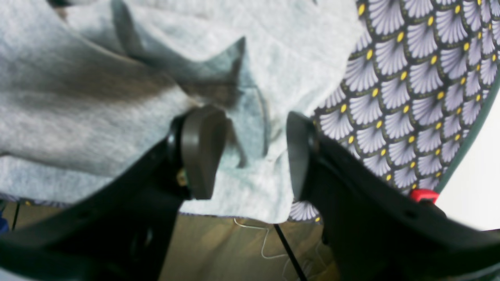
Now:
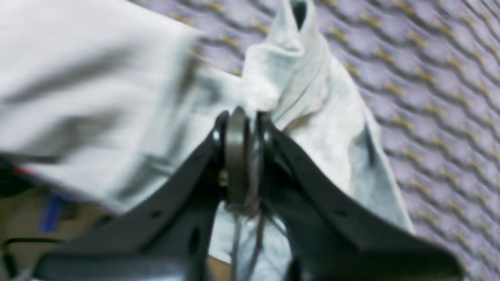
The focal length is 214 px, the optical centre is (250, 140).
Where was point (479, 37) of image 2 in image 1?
out of view
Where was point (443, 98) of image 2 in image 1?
out of view
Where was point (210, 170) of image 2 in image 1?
on the gripper
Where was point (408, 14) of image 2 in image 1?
out of view
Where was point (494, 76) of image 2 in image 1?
out of view
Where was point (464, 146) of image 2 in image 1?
out of view
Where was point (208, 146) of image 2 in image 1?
on the gripper
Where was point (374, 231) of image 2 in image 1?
on the gripper
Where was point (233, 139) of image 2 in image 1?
moved
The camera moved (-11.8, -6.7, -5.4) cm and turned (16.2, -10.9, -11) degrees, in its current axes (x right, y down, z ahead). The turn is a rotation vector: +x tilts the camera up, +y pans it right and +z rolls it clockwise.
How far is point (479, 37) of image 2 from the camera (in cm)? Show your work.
Match in image 1: out of view, so can't triangulate
Estimated depth: about 16.9 cm
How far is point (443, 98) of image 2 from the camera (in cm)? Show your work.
Match in image 1: out of view, so can't triangulate
Estimated depth: about 17.6 cm
